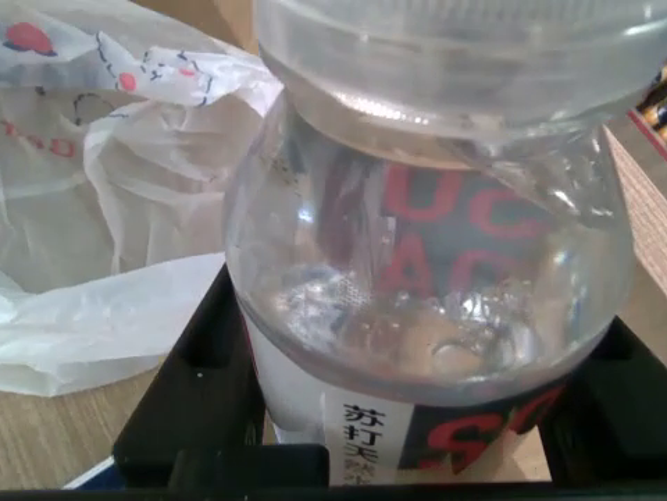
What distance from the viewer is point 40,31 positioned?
0.858 ft

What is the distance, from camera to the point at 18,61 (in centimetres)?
25.8

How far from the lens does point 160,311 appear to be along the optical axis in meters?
0.245

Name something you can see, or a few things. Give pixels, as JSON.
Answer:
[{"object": "bottle", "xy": [431, 265]}]

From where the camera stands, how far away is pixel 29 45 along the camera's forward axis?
260mm
